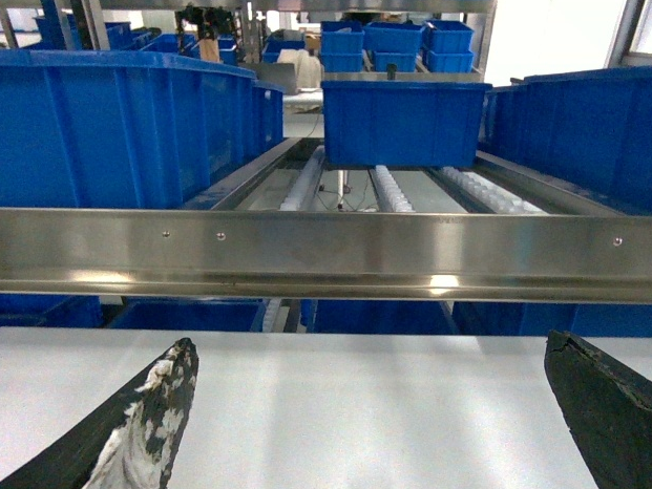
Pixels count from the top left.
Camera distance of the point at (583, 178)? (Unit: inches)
About 25.4 in.
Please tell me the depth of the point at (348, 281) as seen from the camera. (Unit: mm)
About 459 mm.
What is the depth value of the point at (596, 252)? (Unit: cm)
About 42.9 cm.
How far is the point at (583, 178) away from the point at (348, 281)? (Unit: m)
About 0.441 m.
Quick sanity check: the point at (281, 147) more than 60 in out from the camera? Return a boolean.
False
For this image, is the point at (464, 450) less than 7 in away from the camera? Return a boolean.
False
